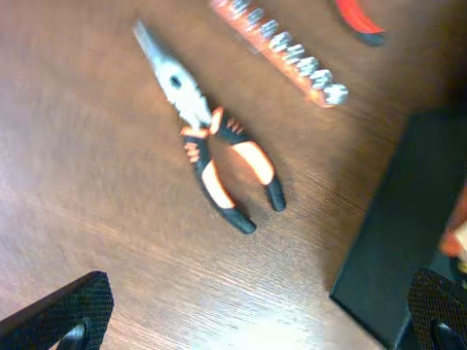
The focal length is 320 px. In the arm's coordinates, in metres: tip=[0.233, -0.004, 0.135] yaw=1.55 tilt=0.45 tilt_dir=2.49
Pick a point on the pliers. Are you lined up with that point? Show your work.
Pliers: pixel (201, 150)
Where the gripper would land: (207, 202)
Gap right in the picture: about -0.005 m
Gap up in the picture: about 0.039 m
Picture right, in the arm's axes = (cos(yaw), sin(yaw)) = (cos(1.55), sin(1.55)) = (0.021, 1.000)
Picture up, in the arm's axes = (-sin(yaw), cos(yaw)) = (-1.000, 0.021)
Move = gap right * picture right + gap up * picture up = -0.005 * (0.021, 1.000) + 0.039 * (-1.000, 0.021) = (-0.039, -0.004) m
Goal = tip + move = (0.233, -0.004) + (-0.039, -0.004) = (0.194, -0.008) m
Distance to move = sqrt((-0.039)^2 + (-0.004)^2) = 0.039 m
Lined up (within 0.02 m)? 0.039 >= 0.02, so no
